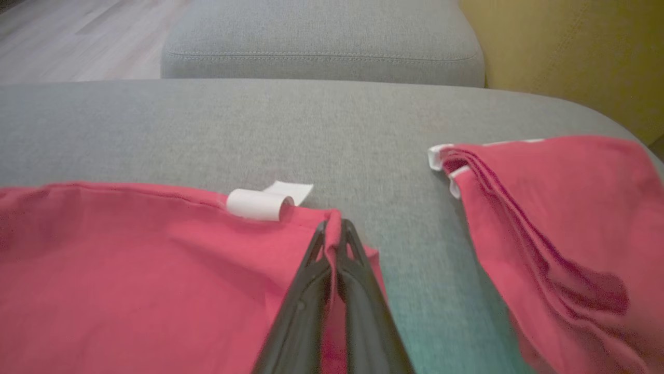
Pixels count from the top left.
From where the picture was taken, the point at x=503, y=69 is about 0.400m away.
From where the picture was taken, the point at x=607, y=277 is about 0.081m away.
From where the picture was taken, the point at x=44, y=190 is about 0.136m away.
From where the picture was taken, the point at x=306, y=107 is about 0.237m away.
From where the picture was taken, the point at x=162, y=149 is about 0.192m away.
From where the picture was taken, the point at x=320, y=125 is about 0.217m away.
The vector from the point at x=607, y=277 to the point at x=419, y=334 has a length of 0.078m.
